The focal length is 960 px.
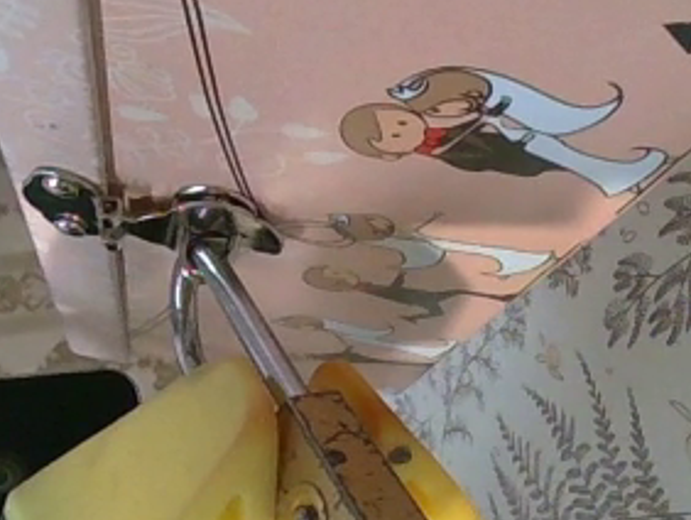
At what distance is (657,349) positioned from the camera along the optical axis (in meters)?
0.226

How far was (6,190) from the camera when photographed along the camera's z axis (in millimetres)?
810

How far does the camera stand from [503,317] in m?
0.319

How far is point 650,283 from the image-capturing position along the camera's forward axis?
22.6 centimetres

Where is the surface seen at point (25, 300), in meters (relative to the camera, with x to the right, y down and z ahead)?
(-0.253, 0.033, 0.785)

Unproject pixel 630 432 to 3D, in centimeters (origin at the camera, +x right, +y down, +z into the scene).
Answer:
(7.5, 4.5, 24.4)

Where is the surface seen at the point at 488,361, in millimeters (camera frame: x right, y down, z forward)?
(51, 36, 339)

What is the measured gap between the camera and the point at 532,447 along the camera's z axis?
12.09 inches

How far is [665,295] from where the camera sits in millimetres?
221

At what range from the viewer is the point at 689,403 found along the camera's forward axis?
21.5 cm

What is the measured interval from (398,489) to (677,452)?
0.143m

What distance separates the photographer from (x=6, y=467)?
188 millimetres

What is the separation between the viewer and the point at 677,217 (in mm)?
212
